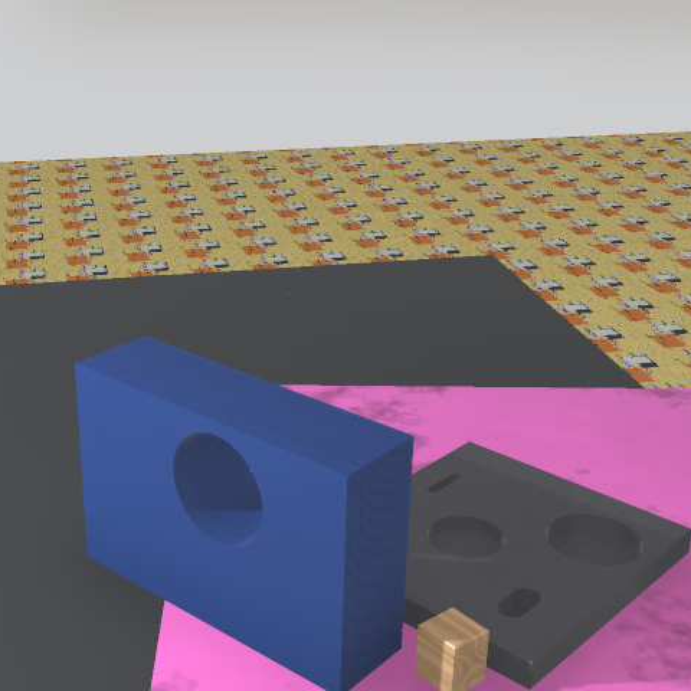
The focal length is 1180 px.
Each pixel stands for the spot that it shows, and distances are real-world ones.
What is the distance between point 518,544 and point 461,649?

around 0.095 m

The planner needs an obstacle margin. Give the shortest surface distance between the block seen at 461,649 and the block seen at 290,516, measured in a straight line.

around 0.014 m

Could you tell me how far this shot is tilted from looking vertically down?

around 67 degrees

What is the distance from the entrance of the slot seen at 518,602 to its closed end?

around 0.009 m

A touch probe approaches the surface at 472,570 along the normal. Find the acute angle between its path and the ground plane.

around 90 degrees

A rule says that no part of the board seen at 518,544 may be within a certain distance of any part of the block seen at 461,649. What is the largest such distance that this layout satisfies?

around 0.005 m

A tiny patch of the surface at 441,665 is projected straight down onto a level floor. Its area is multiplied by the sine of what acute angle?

around 0 degrees

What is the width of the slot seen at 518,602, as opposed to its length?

around 0.012 m

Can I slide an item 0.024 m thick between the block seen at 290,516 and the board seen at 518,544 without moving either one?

no

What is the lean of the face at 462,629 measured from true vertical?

around 90 degrees

